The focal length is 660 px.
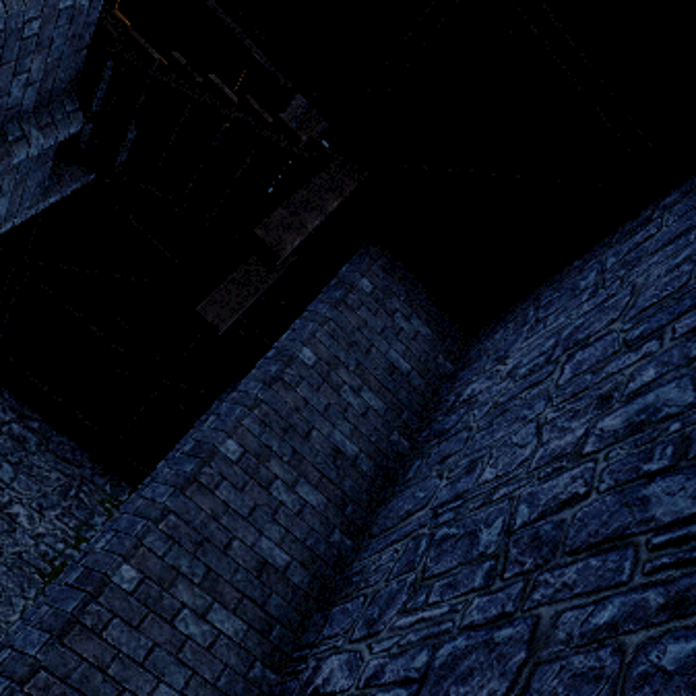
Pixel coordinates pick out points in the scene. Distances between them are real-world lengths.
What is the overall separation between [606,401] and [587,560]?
1.51 meters

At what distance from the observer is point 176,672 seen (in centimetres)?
484

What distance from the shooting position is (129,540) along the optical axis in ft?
17.2

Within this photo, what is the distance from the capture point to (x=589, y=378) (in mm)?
4934

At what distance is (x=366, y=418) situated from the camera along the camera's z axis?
720cm

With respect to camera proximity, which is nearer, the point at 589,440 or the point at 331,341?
the point at 589,440

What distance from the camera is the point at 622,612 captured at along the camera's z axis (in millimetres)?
2734

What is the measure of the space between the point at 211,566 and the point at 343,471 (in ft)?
5.79

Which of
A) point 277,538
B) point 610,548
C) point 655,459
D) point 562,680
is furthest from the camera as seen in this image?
point 277,538

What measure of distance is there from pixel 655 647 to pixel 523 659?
2.49 ft

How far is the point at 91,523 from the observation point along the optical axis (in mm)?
15055

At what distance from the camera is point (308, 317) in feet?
25.1

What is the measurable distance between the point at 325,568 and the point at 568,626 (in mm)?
3390

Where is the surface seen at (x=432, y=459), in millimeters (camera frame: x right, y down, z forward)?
(844, 1115, 6366)

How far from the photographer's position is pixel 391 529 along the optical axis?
5791 mm

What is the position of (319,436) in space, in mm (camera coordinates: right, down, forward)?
(-279, 935, 6718)

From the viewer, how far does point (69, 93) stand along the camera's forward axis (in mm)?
7150

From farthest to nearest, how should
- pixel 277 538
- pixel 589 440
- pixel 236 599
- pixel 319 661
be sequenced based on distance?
pixel 277 538, pixel 236 599, pixel 319 661, pixel 589 440

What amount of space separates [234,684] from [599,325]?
4256 millimetres

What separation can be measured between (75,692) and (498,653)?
3.09m

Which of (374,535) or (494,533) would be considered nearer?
(494,533)

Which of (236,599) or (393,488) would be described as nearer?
(236,599)

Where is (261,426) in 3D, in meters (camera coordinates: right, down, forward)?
(-0.82, 0.79, 6.40)
